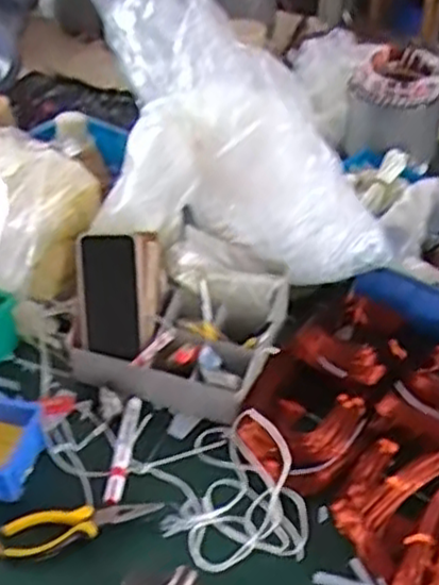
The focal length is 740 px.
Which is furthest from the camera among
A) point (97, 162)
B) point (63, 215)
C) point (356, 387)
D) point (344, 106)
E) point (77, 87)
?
point (77, 87)

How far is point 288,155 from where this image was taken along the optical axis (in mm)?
858

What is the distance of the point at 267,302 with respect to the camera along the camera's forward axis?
84.4 centimetres

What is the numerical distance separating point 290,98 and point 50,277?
369 mm

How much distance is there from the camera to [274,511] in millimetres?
737

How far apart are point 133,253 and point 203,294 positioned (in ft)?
0.29

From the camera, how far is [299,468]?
75.1 centimetres

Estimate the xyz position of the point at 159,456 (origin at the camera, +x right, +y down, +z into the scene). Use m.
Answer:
(-0.066, 0.182, 0.812)

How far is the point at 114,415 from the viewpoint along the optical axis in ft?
2.76

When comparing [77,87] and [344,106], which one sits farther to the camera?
[77,87]

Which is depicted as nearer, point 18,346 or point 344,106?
point 18,346

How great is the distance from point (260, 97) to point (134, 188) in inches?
7.31

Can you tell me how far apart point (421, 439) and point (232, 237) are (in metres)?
0.32

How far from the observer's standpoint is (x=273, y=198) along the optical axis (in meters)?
0.88

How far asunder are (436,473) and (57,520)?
389 millimetres

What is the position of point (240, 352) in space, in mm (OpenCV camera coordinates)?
(24, 67, 826)

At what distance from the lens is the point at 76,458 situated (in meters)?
0.81

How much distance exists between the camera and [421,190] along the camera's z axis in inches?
40.72

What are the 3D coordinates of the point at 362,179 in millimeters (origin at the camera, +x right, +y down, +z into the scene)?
(216, -168, 1139)

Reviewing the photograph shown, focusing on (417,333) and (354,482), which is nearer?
(354,482)

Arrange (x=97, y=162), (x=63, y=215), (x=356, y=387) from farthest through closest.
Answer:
(x=97, y=162), (x=63, y=215), (x=356, y=387)

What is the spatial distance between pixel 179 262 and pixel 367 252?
23.8 centimetres

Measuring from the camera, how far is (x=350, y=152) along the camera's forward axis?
1.23m
